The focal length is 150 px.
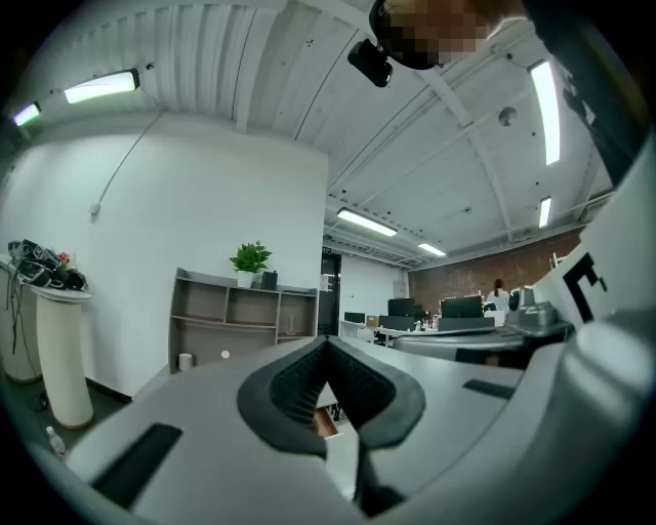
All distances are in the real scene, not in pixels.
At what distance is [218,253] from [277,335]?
65.1cm

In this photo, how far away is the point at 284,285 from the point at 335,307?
140.06 inches

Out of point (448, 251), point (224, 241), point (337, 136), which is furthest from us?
point (448, 251)

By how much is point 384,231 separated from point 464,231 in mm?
2421

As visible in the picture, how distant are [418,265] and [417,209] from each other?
10.858 ft

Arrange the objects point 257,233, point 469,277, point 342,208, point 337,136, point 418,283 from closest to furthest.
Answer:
1. point 257,233
2. point 337,136
3. point 342,208
4. point 469,277
5. point 418,283

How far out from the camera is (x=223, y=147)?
103.0 centimetres

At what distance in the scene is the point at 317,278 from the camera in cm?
121.6

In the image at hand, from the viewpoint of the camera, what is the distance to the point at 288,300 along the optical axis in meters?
1.065

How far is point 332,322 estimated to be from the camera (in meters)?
4.289

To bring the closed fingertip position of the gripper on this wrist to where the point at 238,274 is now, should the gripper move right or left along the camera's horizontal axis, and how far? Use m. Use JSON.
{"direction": "left", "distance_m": 0.541}

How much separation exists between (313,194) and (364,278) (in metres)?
3.929

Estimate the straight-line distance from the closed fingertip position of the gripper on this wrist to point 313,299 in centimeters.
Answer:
99.1

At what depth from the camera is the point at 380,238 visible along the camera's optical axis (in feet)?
12.529

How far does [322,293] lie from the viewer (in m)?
4.344

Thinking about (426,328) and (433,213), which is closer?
(426,328)

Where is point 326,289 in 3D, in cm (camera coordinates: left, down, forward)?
(-0.7, 80.3, 441.8)

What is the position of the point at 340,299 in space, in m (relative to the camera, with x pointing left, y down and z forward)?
(-0.420, 1.091, 4.344)

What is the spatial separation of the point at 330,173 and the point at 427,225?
8.127 ft

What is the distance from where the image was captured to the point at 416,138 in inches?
51.10

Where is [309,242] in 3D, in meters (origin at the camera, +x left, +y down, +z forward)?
(0.140, -0.160, 1.246)

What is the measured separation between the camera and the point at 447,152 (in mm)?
1341

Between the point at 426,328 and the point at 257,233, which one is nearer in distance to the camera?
the point at 257,233

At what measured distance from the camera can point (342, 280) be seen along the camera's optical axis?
14.810ft

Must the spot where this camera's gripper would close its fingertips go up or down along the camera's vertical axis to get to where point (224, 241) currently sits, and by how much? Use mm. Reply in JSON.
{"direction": "up", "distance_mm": 193}

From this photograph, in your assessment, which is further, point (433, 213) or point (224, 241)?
point (433, 213)

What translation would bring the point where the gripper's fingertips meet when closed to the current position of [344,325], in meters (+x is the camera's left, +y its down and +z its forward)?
(-0.510, 1.710, 3.964)
